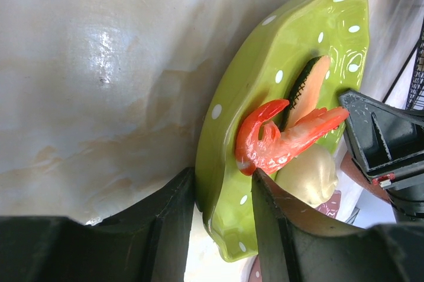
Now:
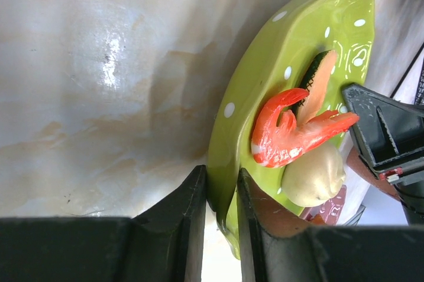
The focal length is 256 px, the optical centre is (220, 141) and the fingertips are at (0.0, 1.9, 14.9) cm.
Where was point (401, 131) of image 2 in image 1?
[394, 137]
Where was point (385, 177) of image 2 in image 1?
[378, 182]
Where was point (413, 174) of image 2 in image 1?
[405, 179]
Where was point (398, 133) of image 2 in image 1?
[391, 139]
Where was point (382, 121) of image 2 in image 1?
[376, 127]
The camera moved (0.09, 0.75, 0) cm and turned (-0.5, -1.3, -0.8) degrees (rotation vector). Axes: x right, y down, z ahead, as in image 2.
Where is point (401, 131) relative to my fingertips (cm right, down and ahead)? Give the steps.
Match in image 1: (394, 137)
Lens distortion: small
Corrected for the turn = (394, 137) rotated by (0.5, 1.3, 0.8) degrees = (403, 137)
Disparity in y = 137 - 131 = 6 px, too small to triangulate
Estimated depth ~ 24.0 cm
Right of the camera ~ 17.2 cm
Down from the camera ~ -0.9 cm
Offset = (right, down, depth) - fingertips = (17.2, -0.9, 24.0) - (0.0, 1.9, 14.9) = (17.2, -2.8, 9.1) cm
If I closed now, would that point be between the fingertips? no
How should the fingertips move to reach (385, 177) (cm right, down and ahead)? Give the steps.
Match in image 1: (378, 182)
Lens distortion: small
Corrected for the turn = (378, 182) rotated by (0.5, 1.3, 0.8) degrees = (385, 183)
Disparity in y = 183 - 177 = 6 px, too small to triangulate
Estimated depth ~ 24.0 cm
Right of the camera ~ 15.6 cm
Down from the camera ~ 3.5 cm
Offset = (right, down, depth) - fingertips = (15.6, 3.5, 24.0) - (0.0, 1.9, 14.9) = (15.6, 1.6, 9.1) cm
If I closed now, would that point be between the fingertips? no
